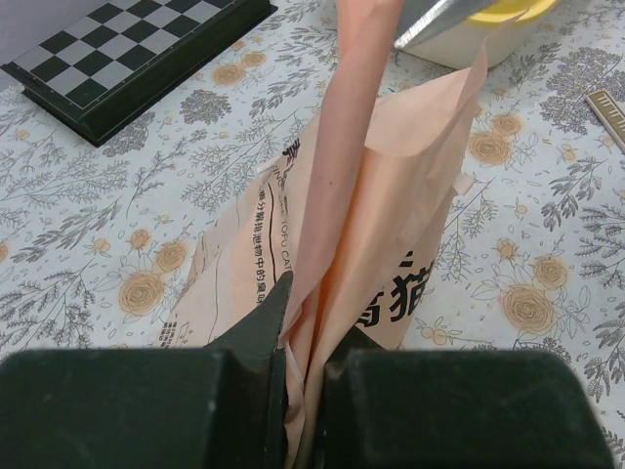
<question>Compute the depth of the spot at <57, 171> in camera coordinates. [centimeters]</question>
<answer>41.0 cm.</answer>
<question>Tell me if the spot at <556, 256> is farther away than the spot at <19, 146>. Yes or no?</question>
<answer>No.</answer>
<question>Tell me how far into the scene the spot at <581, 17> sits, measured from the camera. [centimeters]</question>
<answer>48.9 cm.</answer>
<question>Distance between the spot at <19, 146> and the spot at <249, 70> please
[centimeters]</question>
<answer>28.0 cm.</answer>
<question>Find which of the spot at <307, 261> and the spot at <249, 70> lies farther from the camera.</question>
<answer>The spot at <249, 70>.</answer>
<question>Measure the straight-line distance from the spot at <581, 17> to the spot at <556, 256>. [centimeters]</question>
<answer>36.7 cm.</answer>
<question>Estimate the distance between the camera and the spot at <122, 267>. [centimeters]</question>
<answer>34.8 cm.</answer>
